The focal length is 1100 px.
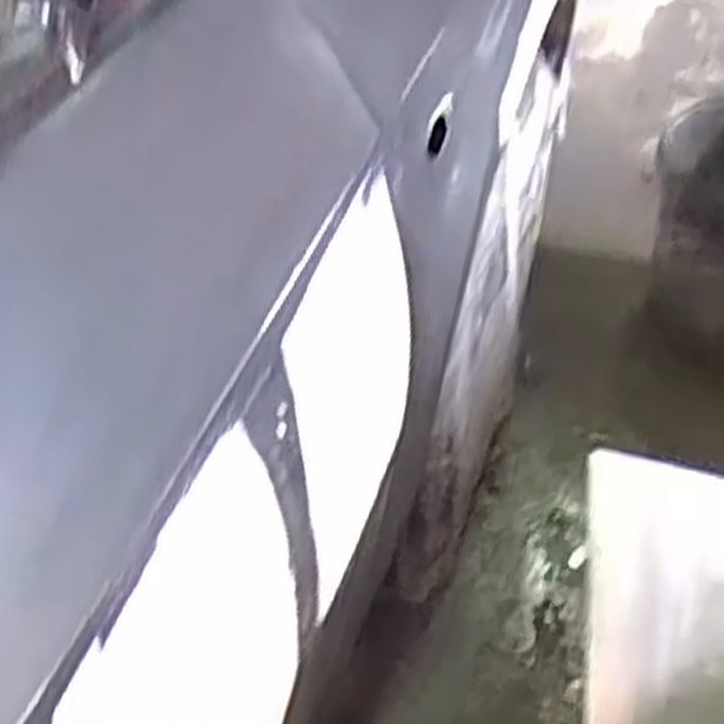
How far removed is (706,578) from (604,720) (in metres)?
0.058

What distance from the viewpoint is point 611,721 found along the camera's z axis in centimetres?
35.3

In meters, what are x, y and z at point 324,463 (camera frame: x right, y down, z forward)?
(-0.028, 0.077, 0.831)

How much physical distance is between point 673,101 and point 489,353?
1.031 meters

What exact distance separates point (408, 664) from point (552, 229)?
0.886 metres

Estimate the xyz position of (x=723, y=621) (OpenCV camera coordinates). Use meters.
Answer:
(0.121, 0.087, 0.356)

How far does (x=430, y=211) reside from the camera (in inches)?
34.59

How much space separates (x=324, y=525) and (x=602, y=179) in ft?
4.494

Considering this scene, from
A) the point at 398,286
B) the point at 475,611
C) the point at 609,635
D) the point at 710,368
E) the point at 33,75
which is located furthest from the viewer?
the point at 710,368

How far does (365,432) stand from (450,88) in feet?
0.878

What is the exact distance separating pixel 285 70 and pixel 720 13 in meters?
1.927

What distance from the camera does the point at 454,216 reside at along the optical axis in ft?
2.953

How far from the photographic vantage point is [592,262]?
5.937ft

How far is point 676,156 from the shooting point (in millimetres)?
1605

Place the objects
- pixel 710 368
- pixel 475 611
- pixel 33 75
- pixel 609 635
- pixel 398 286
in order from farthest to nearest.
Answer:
pixel 710 368 → pixel 475 611 → pixel 398 286 → pixel 33 75 → pixel 609 635

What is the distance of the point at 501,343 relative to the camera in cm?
139.4

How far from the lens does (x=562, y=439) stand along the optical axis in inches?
63.18

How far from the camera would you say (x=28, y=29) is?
46.2 centimetres

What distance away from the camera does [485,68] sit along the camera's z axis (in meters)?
0.836

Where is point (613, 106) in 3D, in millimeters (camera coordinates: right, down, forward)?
(488, -495, 2114)

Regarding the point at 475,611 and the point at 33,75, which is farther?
the point at 475,611

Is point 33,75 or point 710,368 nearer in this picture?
point 33,75

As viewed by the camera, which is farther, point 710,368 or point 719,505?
point 710,368
